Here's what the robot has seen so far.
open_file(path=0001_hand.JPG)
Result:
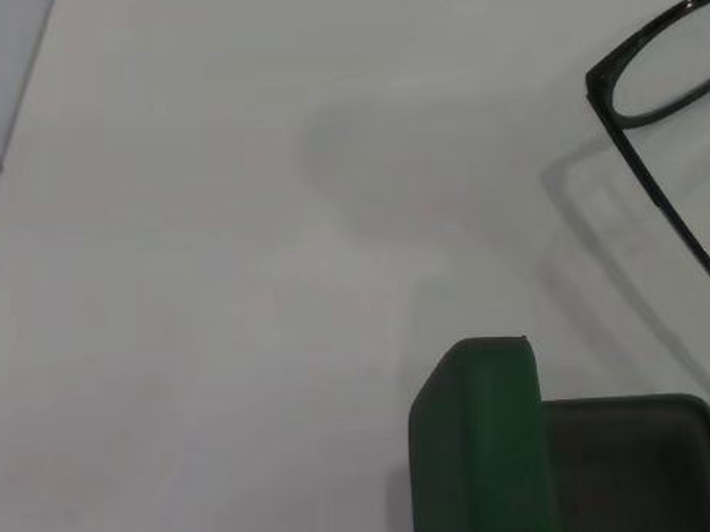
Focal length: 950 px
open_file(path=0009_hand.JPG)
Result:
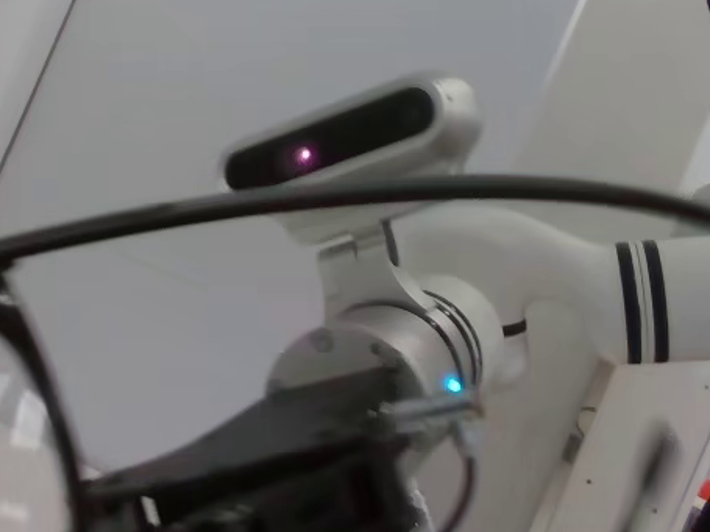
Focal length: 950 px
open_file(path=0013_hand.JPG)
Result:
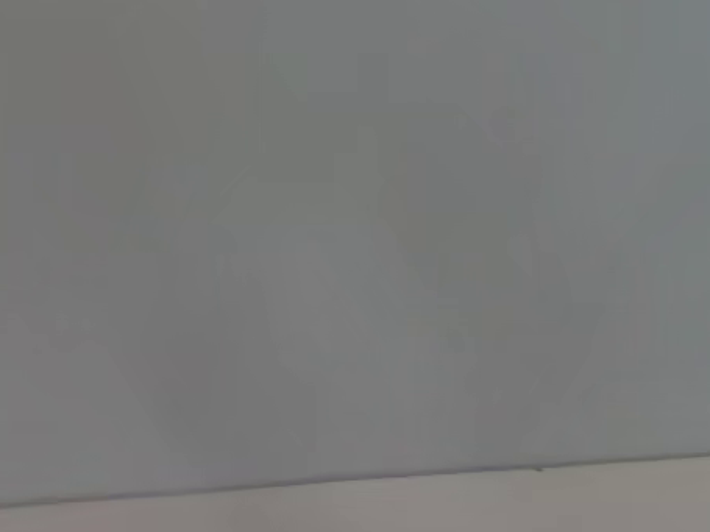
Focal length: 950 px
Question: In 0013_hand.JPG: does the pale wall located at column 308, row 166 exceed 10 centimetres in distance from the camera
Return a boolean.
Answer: True

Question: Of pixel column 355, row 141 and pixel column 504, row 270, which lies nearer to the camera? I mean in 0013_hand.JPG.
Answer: Pixel column 355, row 141.

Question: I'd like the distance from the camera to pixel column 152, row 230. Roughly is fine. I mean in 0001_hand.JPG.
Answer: 36 centimetres.

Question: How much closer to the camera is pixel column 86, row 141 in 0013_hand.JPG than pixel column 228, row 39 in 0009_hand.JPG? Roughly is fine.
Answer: 52 centimetres.

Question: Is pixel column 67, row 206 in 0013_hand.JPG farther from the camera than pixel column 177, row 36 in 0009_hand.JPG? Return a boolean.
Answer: False

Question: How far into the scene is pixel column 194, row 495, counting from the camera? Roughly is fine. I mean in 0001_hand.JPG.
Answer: 32 centimetres.

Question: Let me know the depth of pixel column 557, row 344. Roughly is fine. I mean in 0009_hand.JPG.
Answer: 183 centimetres.

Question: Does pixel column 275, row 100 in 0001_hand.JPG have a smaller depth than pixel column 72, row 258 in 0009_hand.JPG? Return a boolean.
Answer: True

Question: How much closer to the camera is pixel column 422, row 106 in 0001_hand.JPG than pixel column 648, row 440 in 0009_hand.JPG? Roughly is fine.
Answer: 145 centimetres.

